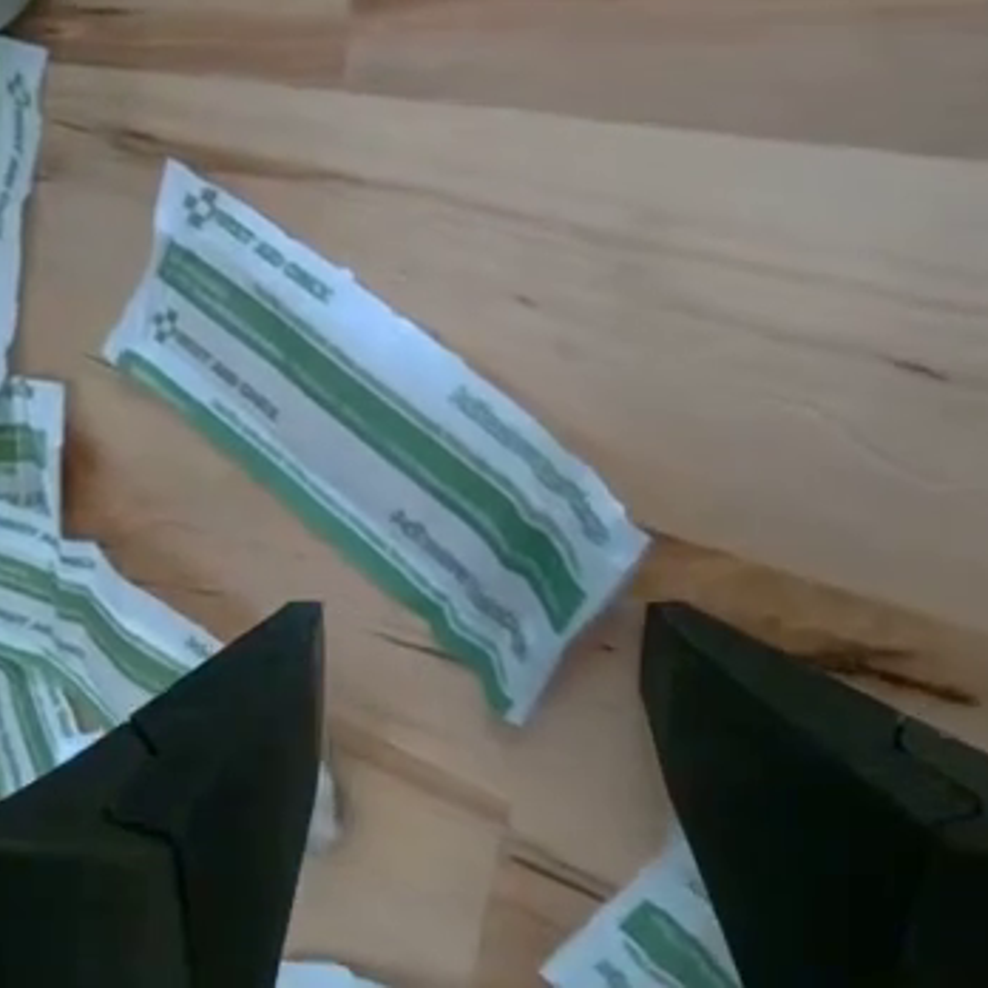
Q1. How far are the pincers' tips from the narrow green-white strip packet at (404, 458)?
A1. 24 mm.

